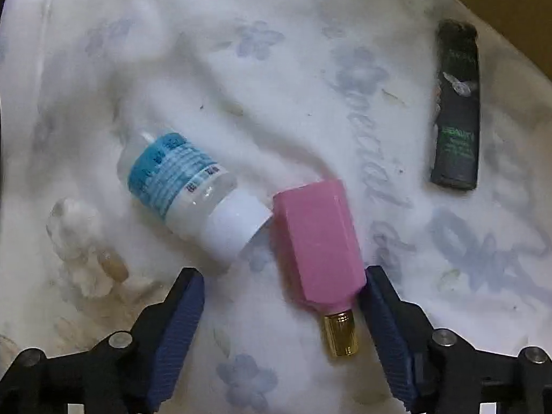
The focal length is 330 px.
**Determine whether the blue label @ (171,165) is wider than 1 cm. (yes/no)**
Yes.

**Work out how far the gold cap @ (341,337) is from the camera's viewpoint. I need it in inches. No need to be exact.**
Roughly 4 in from the viewpoint.

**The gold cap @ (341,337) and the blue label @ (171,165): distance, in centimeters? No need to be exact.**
Best guess: 8 cm.

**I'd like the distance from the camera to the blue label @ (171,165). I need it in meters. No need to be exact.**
Looks like 0.11 m.

